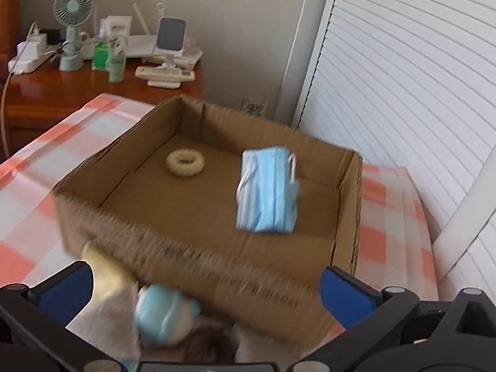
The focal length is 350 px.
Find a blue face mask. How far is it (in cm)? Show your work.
Location: (268, 188)
Endpoints: (266, 231), (269, 148)
Size in pixels = sqrt((269 - 266)^2 + (231 - 148)^2) = 83 px
True size ≈ 8.6 cm
Distance = focal length * true size / size in pixels = 350 * 8.6 / 83 = 36.3 cm
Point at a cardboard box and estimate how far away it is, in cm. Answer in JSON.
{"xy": [186, 220], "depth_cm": 36.1}
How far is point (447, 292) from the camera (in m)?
0.371
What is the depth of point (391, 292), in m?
0.087
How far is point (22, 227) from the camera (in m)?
0.341
